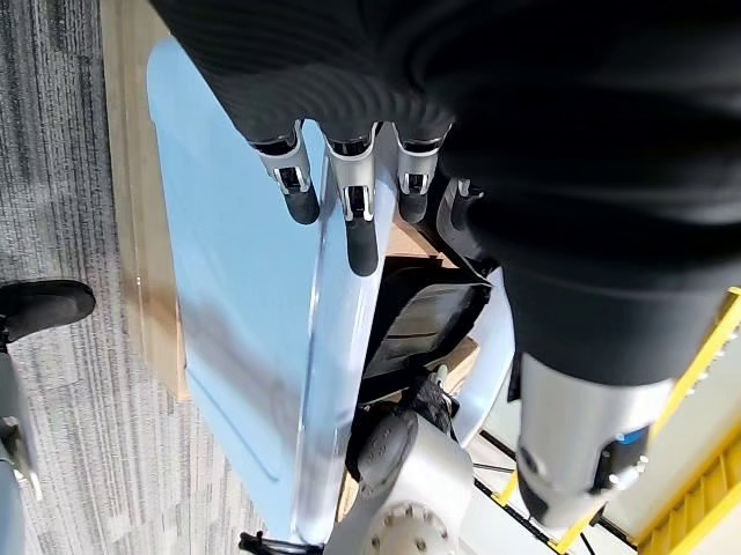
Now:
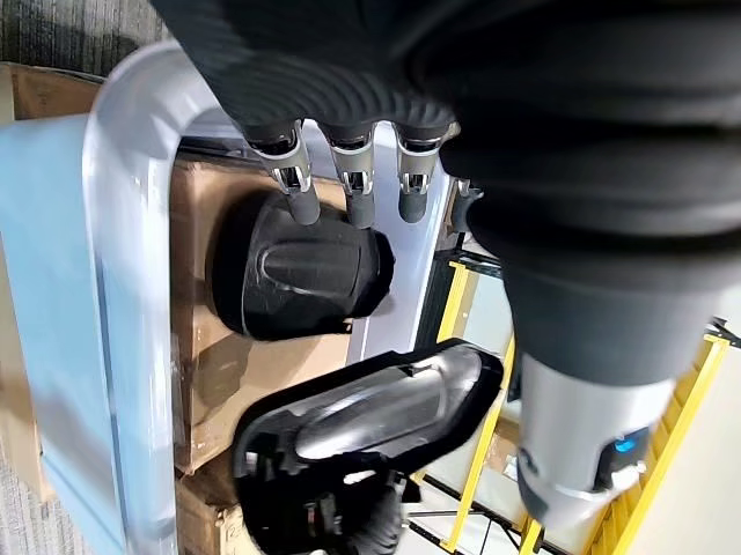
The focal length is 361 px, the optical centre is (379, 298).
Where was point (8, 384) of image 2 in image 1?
[154, 295]
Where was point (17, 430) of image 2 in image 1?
[161, 337]
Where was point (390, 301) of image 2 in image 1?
hidden
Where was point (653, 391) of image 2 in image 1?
on the gripper
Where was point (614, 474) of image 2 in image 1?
on the gripper
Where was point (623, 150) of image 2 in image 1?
on the gripper
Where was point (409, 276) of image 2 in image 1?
hidden
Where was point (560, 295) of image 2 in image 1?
on the gripper
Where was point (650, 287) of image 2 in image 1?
on the gripper
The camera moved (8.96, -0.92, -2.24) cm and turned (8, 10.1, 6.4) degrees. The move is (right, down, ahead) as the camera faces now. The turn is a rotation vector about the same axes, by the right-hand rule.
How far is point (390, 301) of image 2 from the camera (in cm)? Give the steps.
In image 1: hidden, so can't triangulate
Depth by eye ≈ 60.8 cm
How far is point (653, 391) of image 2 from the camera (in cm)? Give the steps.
In image 1: it moves with the camera, so can't triangulate
Depth by eye ≈ 6.1 cm
